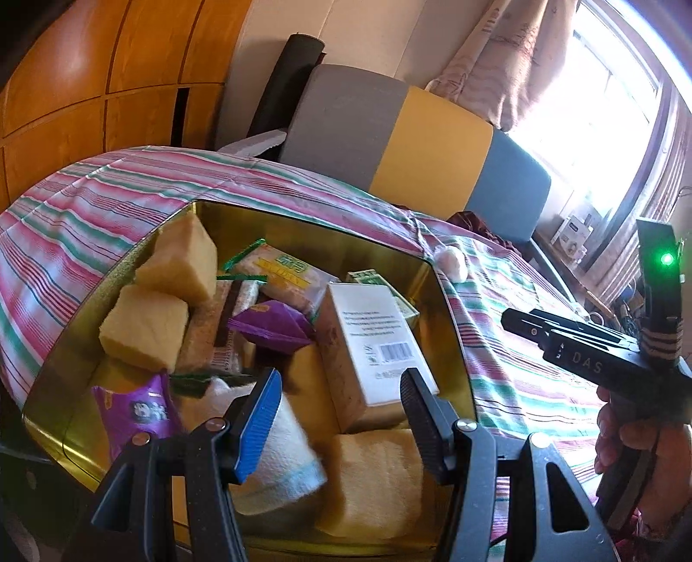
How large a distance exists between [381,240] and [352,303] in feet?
0.75

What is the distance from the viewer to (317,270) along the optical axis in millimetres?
255

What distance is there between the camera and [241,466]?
64 millimetres

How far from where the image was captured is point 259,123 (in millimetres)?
893

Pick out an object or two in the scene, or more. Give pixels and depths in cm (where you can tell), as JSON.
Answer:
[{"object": "white box", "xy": [372, 342], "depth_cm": 16.3}, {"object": "folded towel", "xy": [281, 454], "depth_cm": 11.1}, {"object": "gold tin", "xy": [79, 360]}]

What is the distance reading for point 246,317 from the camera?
0.17 metres

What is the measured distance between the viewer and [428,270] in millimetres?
276

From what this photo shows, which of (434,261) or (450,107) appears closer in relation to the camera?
(434,261)

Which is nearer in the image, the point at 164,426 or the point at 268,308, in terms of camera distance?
the point at 164,426

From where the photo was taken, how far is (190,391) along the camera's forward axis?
6.16 inches

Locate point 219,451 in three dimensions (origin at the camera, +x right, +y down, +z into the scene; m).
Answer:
(-0.036, 0.045, 0.065)

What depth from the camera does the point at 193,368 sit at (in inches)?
6.10

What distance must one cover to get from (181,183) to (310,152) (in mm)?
671

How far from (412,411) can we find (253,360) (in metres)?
0.12

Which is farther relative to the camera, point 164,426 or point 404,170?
point 404,170

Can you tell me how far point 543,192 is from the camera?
0.84 meters

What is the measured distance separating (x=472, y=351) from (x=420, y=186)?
32.03 inches

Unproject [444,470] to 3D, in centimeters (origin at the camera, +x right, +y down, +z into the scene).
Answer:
(3.0, 4.9, 6.2)
